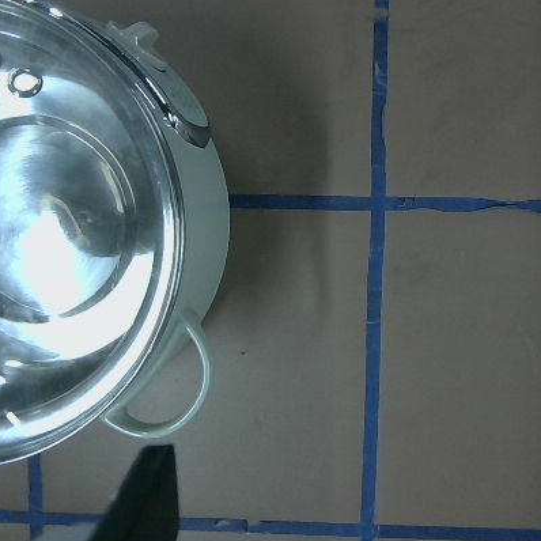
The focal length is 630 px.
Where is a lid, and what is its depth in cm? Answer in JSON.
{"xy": [2, 94], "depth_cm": 35.4}
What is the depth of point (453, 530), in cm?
45.6
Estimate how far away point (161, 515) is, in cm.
13.1
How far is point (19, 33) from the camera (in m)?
0.32
